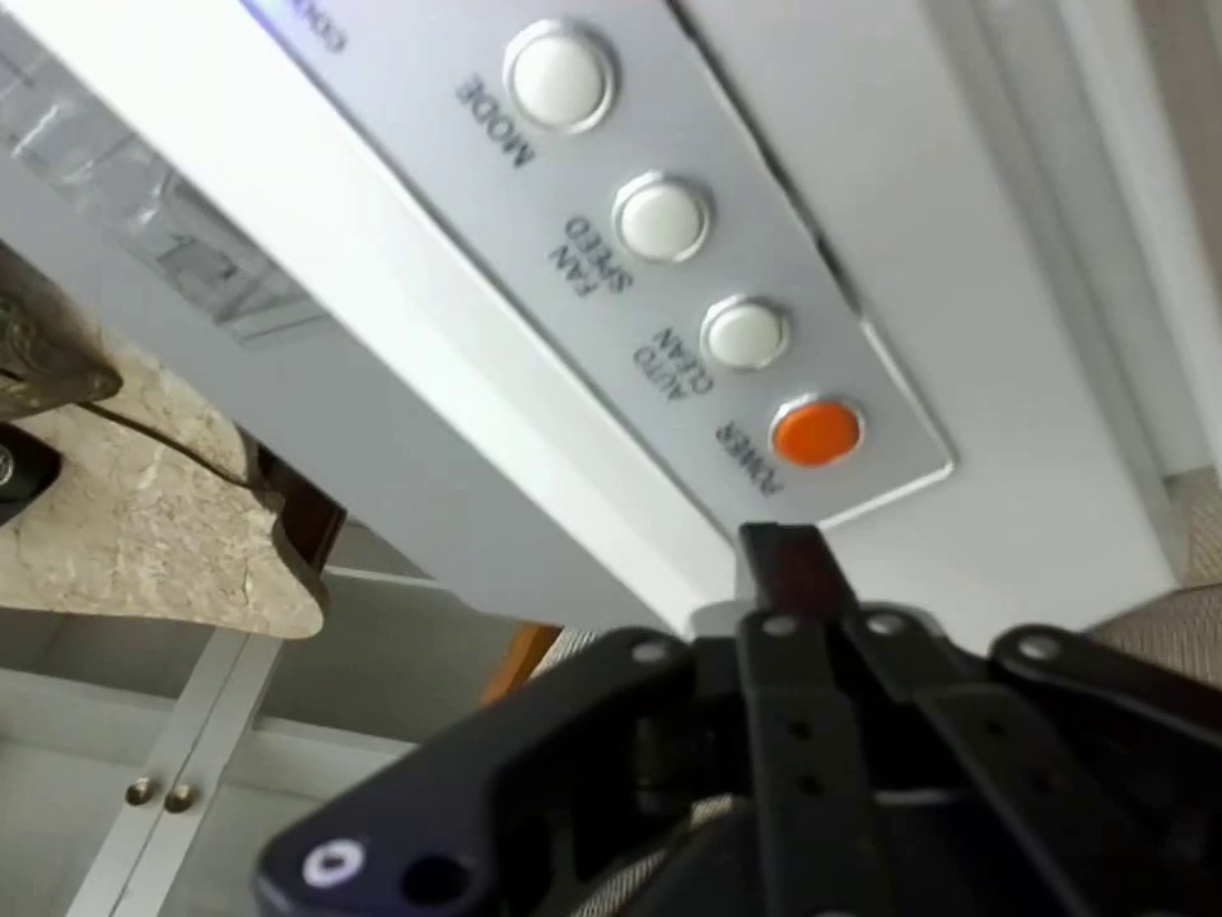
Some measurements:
the orange POWER button located at (815, 434) breadth: 0.016 meters
